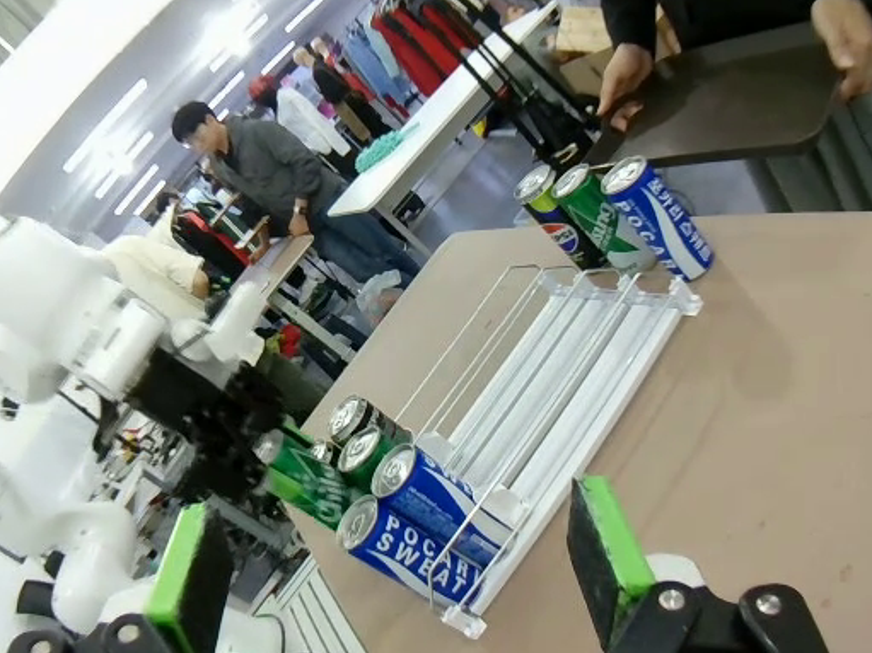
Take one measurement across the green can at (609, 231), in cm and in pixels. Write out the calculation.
Physical size ≈ 13.2 cm
Endpoints: (565, 173), (638, 270)
Size in the image = sqrt((638 - 565)^2 + (270 - 173)^2) = 121 px
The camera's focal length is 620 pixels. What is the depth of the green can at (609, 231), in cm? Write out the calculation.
Depth = focal length * physical size / size in the image = 620 * 13.2 / 121 = 67.6 cm
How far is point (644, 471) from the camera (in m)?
0.483
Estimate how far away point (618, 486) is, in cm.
49.4
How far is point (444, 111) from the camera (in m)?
2.135
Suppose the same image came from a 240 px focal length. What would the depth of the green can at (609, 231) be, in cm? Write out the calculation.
Depth = focal length * physical size / size in the image = 240 * 13.2 / 121 = 26.2 cm
